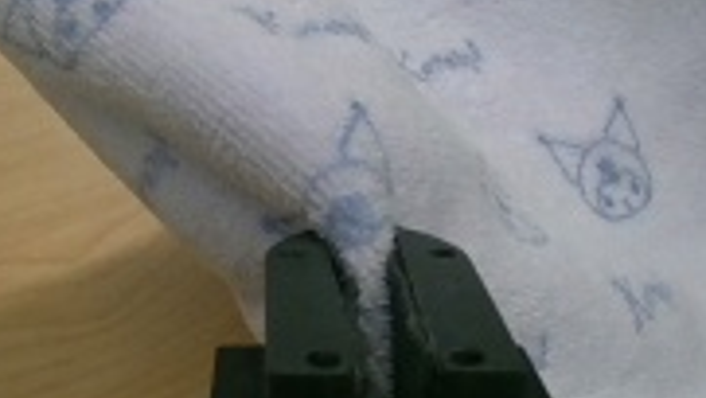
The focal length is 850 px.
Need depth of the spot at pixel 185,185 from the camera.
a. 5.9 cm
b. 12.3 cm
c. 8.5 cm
b
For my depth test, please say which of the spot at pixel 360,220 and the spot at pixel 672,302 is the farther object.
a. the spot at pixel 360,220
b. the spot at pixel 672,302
b
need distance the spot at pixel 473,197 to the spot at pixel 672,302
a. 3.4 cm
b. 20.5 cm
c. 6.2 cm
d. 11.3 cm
c
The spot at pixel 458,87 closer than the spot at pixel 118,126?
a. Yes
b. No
b
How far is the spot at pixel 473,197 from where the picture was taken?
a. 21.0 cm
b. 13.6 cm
b
